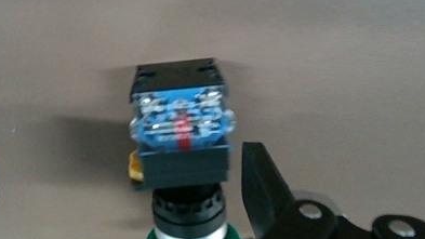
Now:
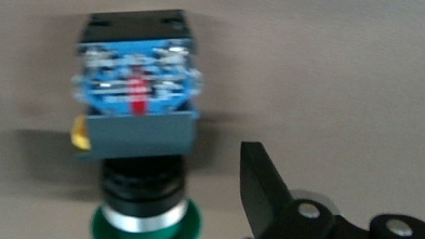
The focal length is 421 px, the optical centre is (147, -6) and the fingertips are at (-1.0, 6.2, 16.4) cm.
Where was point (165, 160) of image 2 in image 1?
[207, 188]
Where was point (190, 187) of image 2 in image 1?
[229, 210]
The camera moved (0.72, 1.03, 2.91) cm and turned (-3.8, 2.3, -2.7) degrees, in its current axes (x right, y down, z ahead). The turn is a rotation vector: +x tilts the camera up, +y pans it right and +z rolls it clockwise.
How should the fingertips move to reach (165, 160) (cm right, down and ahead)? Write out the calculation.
Match in image 1: (207, 188)
Lens distortion: small
With the camera's turn undone = (207, 188) rotated by (3.8, -2.3, 2.7) degrees = (180, 156)
Disparity in x = 180 - 165 = 15 px
Pixels from centre = 180 - 147 = 33 px
Depth = (focal length · move right - pixels from centre · move ahead) / disparity = (421 · 0.72 - 33 · 2.91) / 15 = (303.12 - 96.03) / 15 = 207.09 / 15 = 13.8 cm
Right of the camera = (x - centre x) · depth / focal length = (165 - 147) · 13.8 / 421 = 0.6 cm
Down from the camera = (y - centre y) · depth / focal length = (160 - (-6)) · 13.8 / 421 = 5.4 cm
From the fingertips = (right, down, depth) - fingertips = (0.6, 5.4, 13.8) - (-1.0, 6.2, 16.4) = (1.6, -0.8, -2.6) cm
Between the fingers? maybe
